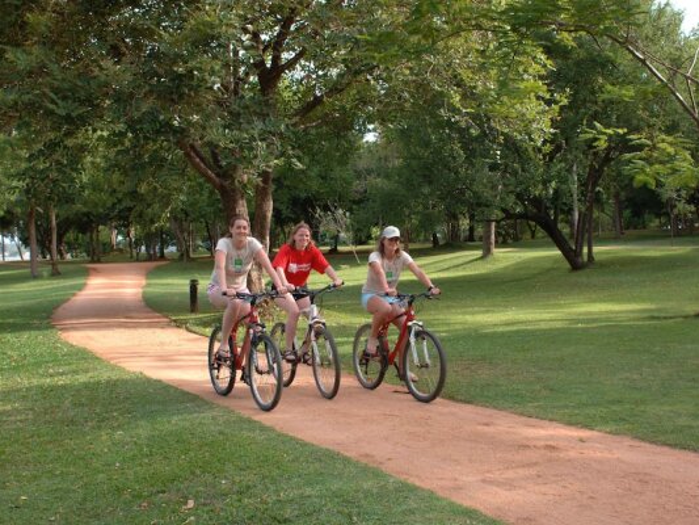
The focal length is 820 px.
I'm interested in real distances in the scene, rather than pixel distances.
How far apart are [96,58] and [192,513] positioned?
42.6 feet

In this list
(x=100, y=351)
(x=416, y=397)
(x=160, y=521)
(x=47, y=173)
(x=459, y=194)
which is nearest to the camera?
(x=160, y=521)

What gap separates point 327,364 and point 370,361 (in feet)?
2.26

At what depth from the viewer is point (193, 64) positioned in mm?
14715

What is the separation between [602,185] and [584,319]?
20154mm

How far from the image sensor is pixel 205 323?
1828cm

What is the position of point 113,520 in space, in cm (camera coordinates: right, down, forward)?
(-147, 160, 509)

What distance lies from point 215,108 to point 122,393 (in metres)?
8.18

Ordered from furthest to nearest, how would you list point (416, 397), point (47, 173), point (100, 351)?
point (47, 173)
point (100, 351)
point (416, 397)

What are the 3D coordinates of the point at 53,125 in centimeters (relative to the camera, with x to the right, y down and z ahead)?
(-581, -269, 1601)

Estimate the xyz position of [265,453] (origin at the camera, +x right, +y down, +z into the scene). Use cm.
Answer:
(-63, 143, 614)

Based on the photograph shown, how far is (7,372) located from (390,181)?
32255 millimetres

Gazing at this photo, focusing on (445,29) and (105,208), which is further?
(105,208)

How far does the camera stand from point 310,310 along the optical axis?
872 cm

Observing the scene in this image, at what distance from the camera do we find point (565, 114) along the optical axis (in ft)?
92.0

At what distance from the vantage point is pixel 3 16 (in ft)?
55.4

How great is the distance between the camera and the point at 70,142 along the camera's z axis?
19583mm

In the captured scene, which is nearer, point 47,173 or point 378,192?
point 47,173

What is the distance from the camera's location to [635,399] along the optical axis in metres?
8.46

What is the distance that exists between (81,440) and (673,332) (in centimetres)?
1053

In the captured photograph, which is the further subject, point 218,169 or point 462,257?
point 462,257

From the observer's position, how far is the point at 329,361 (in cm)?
864

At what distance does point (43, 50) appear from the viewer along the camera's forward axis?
49.5ft
